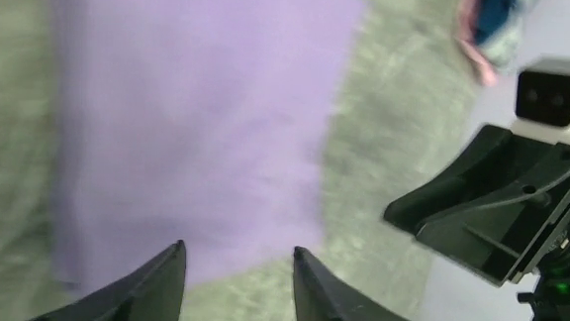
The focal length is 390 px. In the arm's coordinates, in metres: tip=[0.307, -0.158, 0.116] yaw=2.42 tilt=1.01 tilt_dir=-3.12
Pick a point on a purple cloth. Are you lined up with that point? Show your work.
Purple cloth: at (201, 73)
Going straight down, the gripper lands at: (101, 204)
Gap right in the image ~ 0.073 m
Gap up in the image ~ 0.072 m
Image right, in the arm's axes = (cos(yaw), sin(yaw)) = (cos(2.42), sin(2.42)) = (-0.751, 0.661)
Image up, in the arm's axes = (-sin(yaw), cos(yaw)) = (-0.661, -0.751)
Move = gap right * image right + gap up * image up = 0.073 * (-0.751, 0.661) + 0.072 * (-0.661, -0.751) = (-0.102, -0.006) m
Goal = tip + move = (0.307, -0.158) + (-0.102, -0.006) = (0.205, -0.164) m
Length of the move = sqrt((-0.102)**2 + (-0.006)**2) = 0.102 m
Lined up (within 0.02 m)? 0.102 >= 0.02, so no
